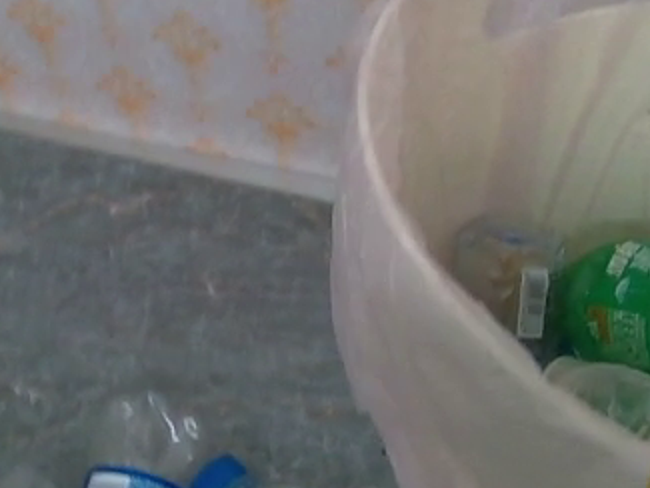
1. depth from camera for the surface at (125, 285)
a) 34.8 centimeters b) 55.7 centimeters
b
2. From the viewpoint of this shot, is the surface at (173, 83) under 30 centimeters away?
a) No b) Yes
a
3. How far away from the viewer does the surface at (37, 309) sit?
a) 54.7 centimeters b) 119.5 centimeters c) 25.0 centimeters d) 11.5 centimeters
a
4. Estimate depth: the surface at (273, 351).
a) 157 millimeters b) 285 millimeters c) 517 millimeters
c
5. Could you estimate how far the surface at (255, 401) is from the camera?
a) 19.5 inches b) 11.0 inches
a
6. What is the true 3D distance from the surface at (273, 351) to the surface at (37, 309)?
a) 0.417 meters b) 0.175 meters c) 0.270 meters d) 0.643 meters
b
